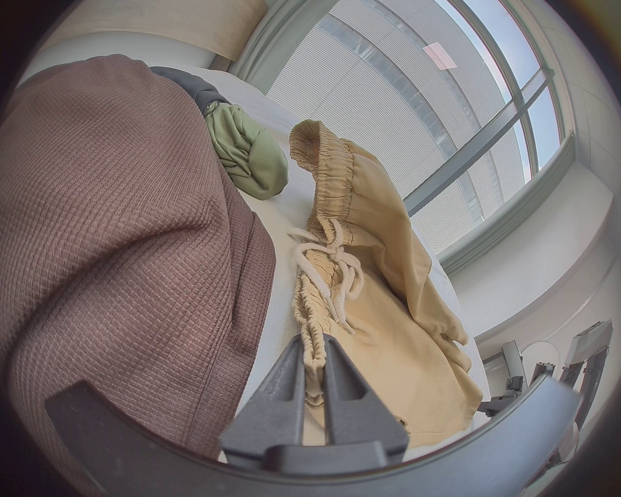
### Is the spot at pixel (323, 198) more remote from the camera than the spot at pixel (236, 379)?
yes

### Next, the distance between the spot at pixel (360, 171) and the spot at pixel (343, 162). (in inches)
approx. 0.6 inches

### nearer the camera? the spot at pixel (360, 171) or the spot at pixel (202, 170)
the spot at pixel (202, 170)

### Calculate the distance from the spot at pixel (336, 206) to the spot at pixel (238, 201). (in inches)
approx. 3.1 inches

